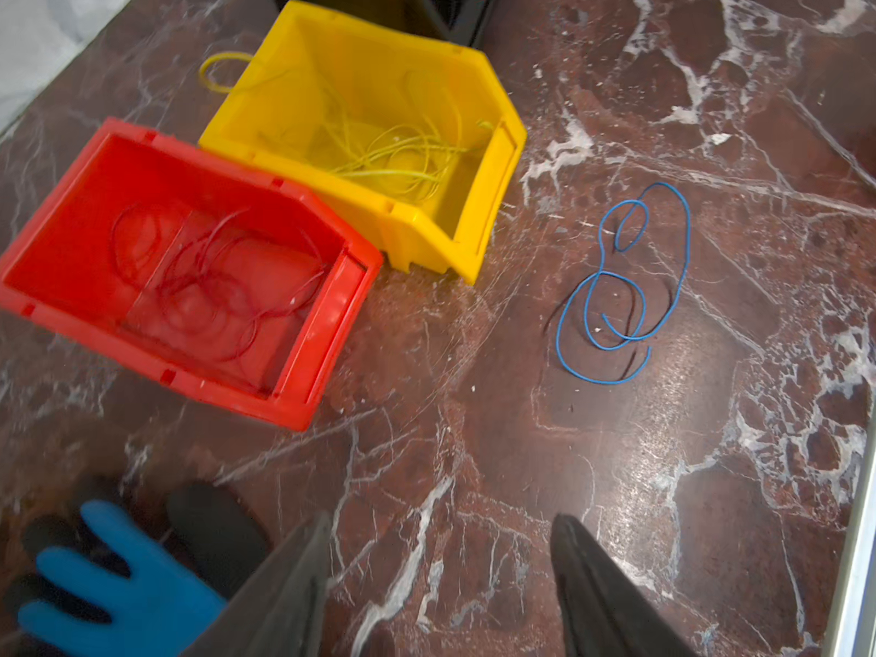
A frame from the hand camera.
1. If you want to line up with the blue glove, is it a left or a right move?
Left
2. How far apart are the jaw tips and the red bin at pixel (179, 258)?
About 0.294 m
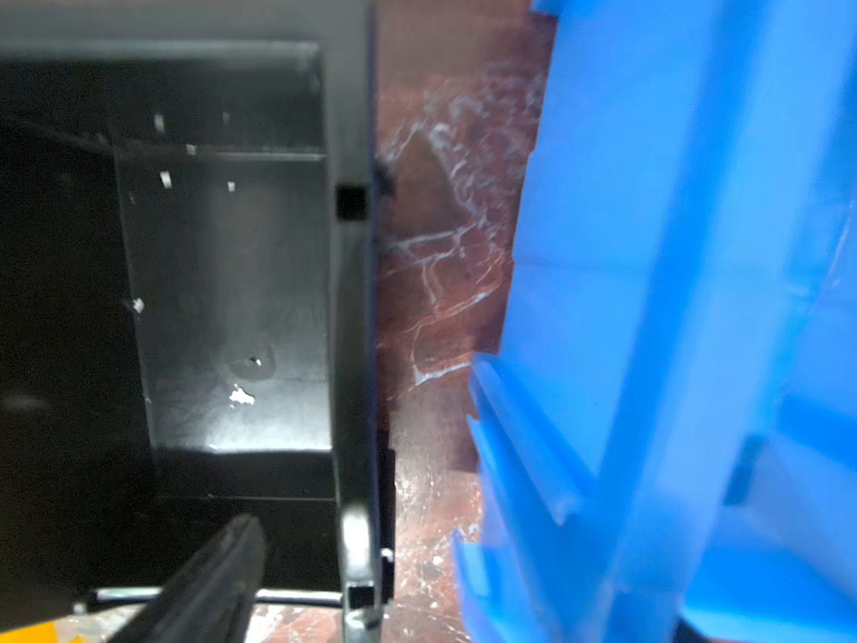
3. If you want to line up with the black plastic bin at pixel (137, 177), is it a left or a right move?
Left
